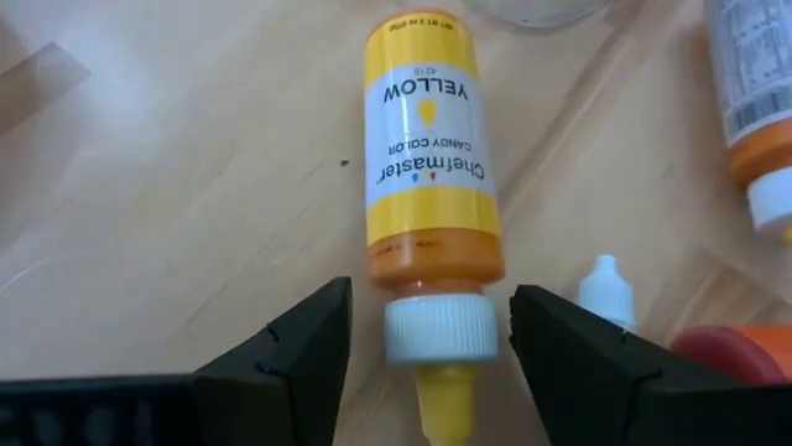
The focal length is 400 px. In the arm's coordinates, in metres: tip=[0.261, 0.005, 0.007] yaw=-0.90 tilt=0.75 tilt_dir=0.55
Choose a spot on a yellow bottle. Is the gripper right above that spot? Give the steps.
Yellow bottle: at (430, 161)
Where the gripper would land: (436, 297)
Offset right in the picture: about -0.005 m
Offset up in the picture: about 0.029 m
Picture right, in the arm's axes = (cos(yaw), sin(yaw)) = (cos(-0.90), sin(-0.90)) = (0.622, -0.783)
Picture up, in the arm's axes = (-sin(yaw), cos(yaw)) = (0.783, 0.622)
Move = offset right * picture right + offset up * picture up = -0.005 * (0.622, -0.783) + 0.029 * (0.783, 0.622) = (0.020, 0.022) m
Target = tip + move = (0.261, 0.005) + (0.020, 0.022) = (0.281, 0.027) m
Distance to move = sqrt(0.020^2 + 0.022^2) = 0.030 m
Lined up (within 0.02 m)? 0.030 >= 0.02, so no
